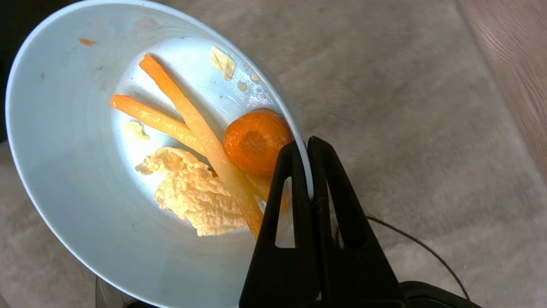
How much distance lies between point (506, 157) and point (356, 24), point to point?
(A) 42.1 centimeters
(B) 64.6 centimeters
A
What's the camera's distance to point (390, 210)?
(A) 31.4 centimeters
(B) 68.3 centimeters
B
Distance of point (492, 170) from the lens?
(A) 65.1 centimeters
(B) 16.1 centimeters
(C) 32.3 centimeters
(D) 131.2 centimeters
A
